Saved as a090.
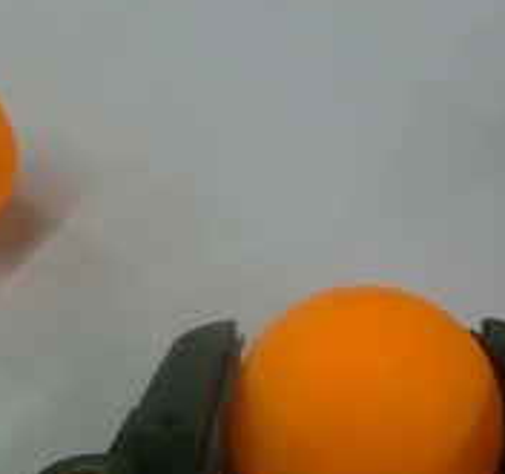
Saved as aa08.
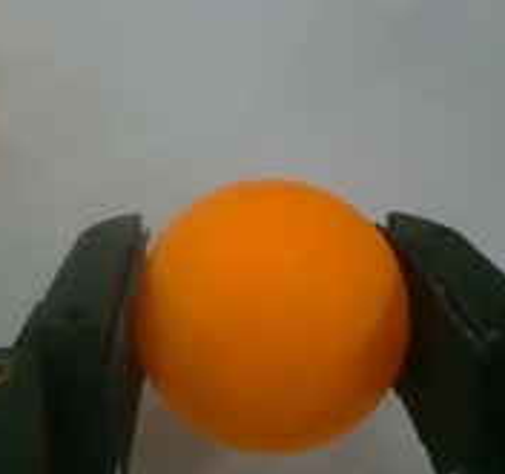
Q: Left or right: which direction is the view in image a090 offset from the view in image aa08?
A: left
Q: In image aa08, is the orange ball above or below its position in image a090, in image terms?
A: above
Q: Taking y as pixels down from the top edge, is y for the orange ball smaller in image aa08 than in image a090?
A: yes
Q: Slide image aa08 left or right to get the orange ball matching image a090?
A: right
